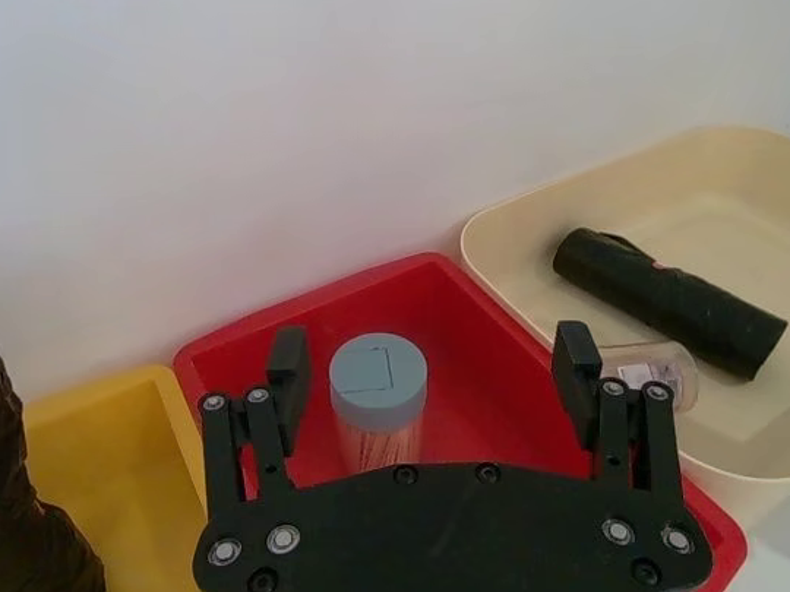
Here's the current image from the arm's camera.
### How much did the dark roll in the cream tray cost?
Can't tell from the photo.

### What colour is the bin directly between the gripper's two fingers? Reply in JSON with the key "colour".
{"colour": "red"}

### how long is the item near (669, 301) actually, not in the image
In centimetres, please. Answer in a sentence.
The maximum extent of the item near (669, 301) is roughly 17.0cm.

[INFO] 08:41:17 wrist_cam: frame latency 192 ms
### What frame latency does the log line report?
192 ms

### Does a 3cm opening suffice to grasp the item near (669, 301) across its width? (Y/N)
N.

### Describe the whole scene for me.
A black two-fingered gripper reaches over a row of yellow, red and cream containers set against a pale wall. A clear jar with a grey-blue lid stands in the middle container, while a dark roll and a small clear container lie in the one on the right. Part of a dark, crinkled object shows at the left edge.

